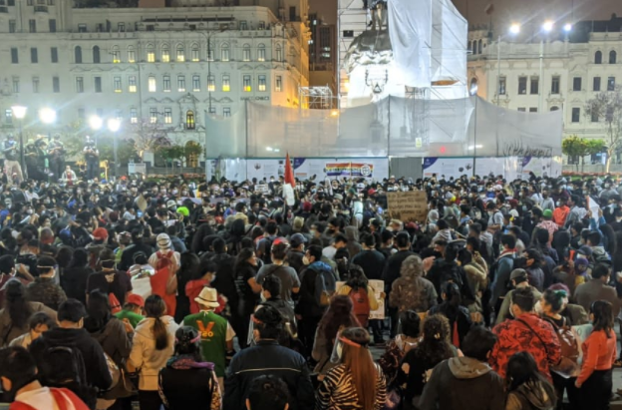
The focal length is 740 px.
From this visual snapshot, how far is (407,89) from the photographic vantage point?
3818cm

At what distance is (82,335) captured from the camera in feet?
18.4

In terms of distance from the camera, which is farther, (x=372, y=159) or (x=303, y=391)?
(x=372, y=159)

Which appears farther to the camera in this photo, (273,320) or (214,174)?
(214,174)

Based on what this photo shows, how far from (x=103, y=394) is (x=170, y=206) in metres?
10.8

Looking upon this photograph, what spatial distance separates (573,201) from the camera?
1764 cm

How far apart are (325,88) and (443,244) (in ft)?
232

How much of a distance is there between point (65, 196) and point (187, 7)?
65.7m

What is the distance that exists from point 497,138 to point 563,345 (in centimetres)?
3136

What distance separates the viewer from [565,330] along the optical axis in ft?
20.5

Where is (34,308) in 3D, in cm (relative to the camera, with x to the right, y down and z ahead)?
(-265, 99, 699)

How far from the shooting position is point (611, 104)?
2889 inches

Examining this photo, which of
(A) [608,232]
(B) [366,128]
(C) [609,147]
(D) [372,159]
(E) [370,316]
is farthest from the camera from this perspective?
(C) [609,147]

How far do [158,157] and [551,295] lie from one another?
63.5 meters

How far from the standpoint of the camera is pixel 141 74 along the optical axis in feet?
256

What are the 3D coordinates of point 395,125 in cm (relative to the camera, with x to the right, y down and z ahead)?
(400, -378, 3600)

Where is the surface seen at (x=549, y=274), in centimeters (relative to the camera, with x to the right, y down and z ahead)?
(320, 94, 1010)

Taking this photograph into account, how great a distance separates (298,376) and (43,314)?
202 centimetres

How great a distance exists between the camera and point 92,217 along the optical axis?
13874mm

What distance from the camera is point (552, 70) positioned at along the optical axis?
7781 centimetres

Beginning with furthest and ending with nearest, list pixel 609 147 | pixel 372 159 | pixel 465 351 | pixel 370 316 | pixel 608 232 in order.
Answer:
pixel 609 147 > pixel 372 159 > pixel 608 232 > pixel 370 316 > pixel 465 351

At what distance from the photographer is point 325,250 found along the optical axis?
10561 millimetres
